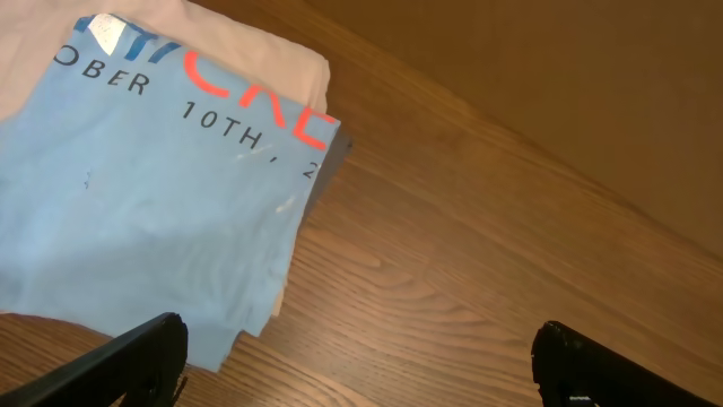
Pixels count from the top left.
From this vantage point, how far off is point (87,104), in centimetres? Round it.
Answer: Maybe 26 centimetres.
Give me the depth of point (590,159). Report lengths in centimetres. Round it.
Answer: Approximately 48 centimetres.
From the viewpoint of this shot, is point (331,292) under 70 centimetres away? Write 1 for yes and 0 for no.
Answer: 1
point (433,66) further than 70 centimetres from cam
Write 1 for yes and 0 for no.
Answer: 0
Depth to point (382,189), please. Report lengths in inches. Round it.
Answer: Its depth is about 16 inches.
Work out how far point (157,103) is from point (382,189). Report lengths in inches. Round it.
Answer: I'd say 9 inches.
